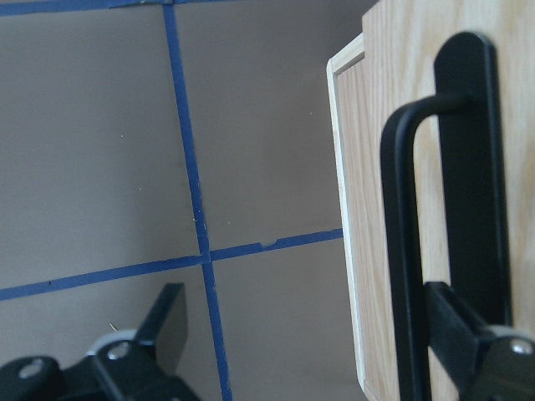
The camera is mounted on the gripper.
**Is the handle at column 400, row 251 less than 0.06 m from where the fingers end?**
yes

